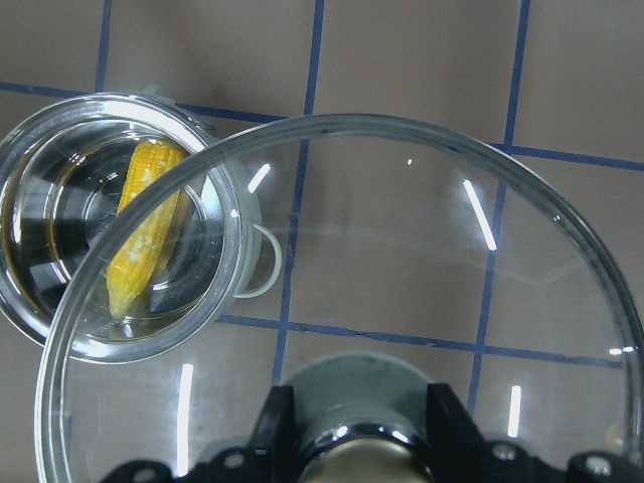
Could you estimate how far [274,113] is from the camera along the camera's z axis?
1.768 ft

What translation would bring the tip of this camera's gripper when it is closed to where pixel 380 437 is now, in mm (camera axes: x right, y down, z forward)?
(4, -4, -33)

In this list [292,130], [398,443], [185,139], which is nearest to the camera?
[398,443]

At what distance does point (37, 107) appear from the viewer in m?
0.535

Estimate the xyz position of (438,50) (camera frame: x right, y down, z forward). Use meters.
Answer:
(0.131, -0.219, 0.536)

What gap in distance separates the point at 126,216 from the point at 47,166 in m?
0.328

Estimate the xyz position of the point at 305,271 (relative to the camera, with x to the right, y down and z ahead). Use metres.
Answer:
(-0.022, 0.035, 0.550)

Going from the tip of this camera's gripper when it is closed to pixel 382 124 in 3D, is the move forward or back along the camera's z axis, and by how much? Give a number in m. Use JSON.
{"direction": "forward", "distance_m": 0.032}

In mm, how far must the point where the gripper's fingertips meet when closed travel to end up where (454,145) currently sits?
111

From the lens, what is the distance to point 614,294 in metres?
0.189

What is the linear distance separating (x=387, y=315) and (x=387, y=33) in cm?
32.6

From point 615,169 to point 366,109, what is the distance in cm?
30.0

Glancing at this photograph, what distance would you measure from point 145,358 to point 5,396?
0.245 m

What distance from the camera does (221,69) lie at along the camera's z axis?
53.5cm

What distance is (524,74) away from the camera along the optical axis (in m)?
0.539

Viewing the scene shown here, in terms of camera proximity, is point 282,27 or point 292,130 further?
point 282,27

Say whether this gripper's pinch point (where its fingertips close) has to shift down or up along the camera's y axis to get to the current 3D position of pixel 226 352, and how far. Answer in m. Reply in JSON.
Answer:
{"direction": "down", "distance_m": 0.074}

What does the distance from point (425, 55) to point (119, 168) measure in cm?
36.2

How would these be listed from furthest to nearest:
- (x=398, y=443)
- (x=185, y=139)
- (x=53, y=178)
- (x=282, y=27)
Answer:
1. (x=282, y=27)
2. (x=53, y=178)
3. (x=185, y=139)
4. (x=398, y=443)

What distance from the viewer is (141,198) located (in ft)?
0.612

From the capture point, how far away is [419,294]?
1.817 feet

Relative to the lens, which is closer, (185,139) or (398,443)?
(398,443)

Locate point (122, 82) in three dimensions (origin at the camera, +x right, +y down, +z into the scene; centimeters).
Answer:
(-23.1, -18.3, 53.5)

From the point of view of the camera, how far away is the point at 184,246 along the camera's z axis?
49.3 cm

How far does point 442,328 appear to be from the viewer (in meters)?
0.556

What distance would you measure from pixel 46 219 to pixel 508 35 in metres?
0.541

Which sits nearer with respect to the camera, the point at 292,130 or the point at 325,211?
the point at 292,130
